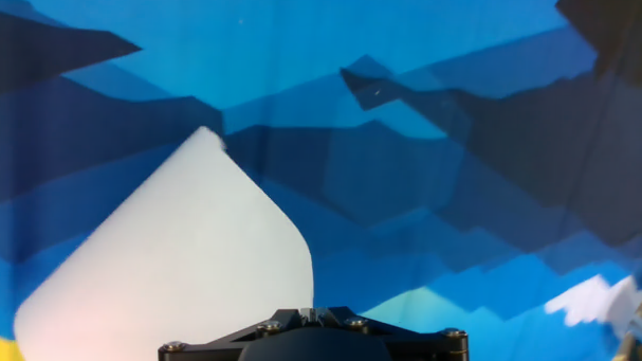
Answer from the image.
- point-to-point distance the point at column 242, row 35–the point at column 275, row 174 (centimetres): 13.8
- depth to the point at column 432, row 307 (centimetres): 63.5
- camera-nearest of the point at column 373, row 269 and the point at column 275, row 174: point at column 275, row 174
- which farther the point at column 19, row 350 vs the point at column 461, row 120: point at column 461, row 120
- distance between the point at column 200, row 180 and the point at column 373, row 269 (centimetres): 24.4
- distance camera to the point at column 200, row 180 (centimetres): 45.2
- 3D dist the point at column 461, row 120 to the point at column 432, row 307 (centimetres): 25.4
